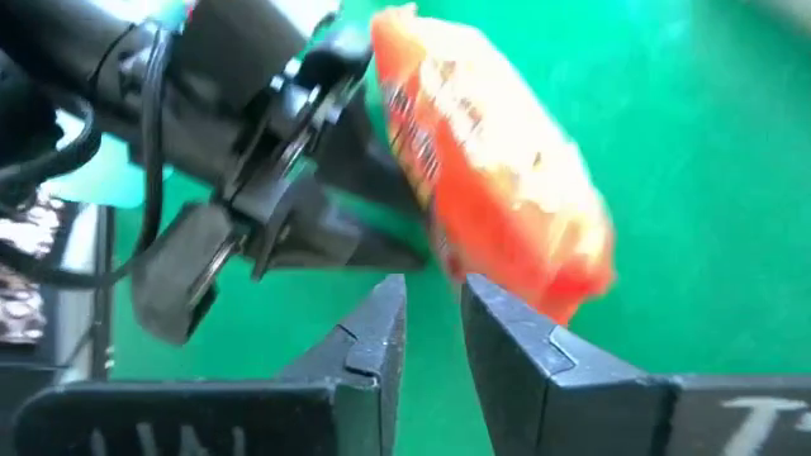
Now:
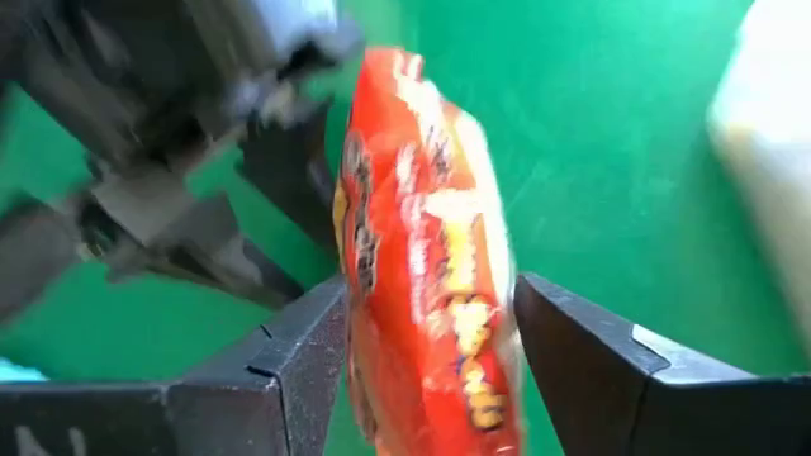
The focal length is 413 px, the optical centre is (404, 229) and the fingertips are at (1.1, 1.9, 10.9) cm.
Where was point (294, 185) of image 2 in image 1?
[361, 169]
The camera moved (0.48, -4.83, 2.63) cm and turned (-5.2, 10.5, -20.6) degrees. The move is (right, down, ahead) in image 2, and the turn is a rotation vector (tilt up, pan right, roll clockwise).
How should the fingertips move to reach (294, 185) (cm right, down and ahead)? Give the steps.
In image 1: (361, 169)
Lens distortion: small
Without the rotation = (361, 169) rotated by (5.2, -10.5, 20.6) degrees = (315, 102)
Disparity in y = 102 − 185 = -83 px
Pixels from centre = 102 − 229 = -127 px
Depth = (focal length × move down − pixels from centre × move ahead) ÷ disparity = (413 × (-4.83) − (-127) × 2.63) ÷ (-83) = (-1994.79 − (-334.01)) ÷ (-83) = -1660.78 ÷ (-83) = 20.0 cm
Right of the camera = (x − centre x) × depth ÷ focal length = (294 − 404) × 20.0 ÷ 413 = -5.3 cm
Down from the camera = (y − centre y) × depth ÷ focal length = (185 − 229) × 20.0 ÷ 413 = -2.1 cm
Offset = (right, down, depth) − fingertips = (-5.3, -2.1, 20.0) − (1.1, 1.9, 10.9) = (-6.4, -4.0, 9.1) cm
Would the fingertips close on that exact spot? no
